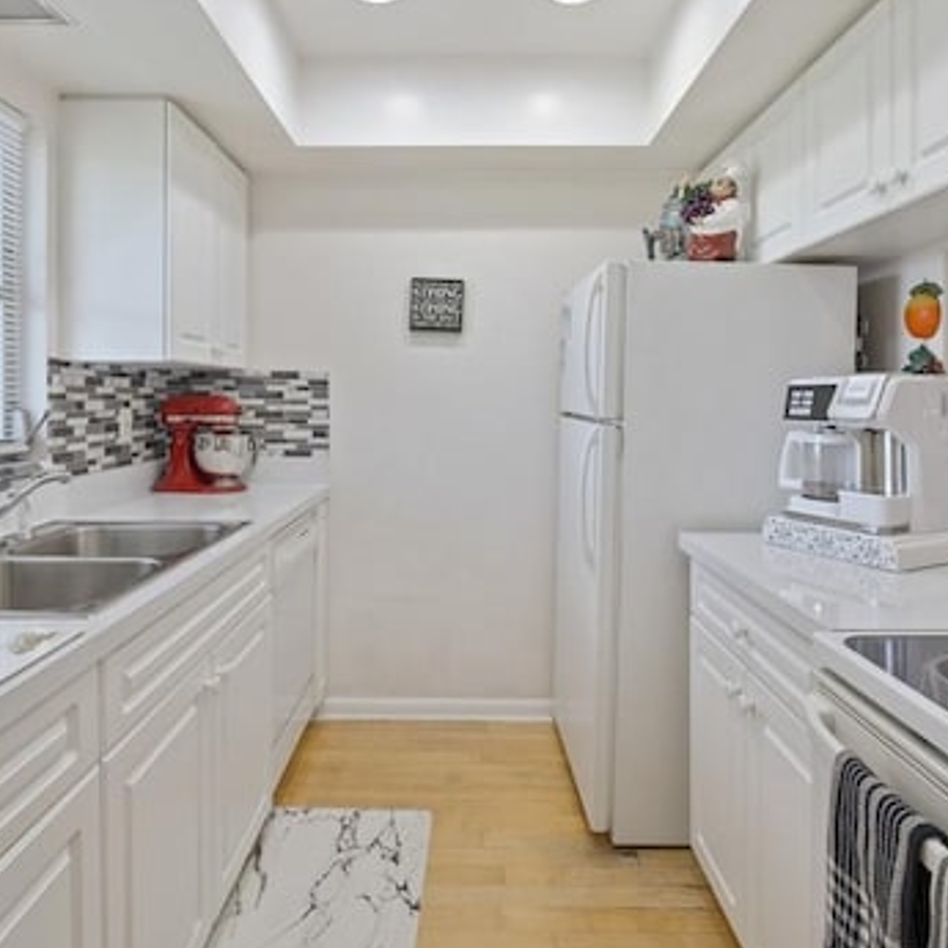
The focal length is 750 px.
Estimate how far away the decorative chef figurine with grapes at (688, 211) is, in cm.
242.4
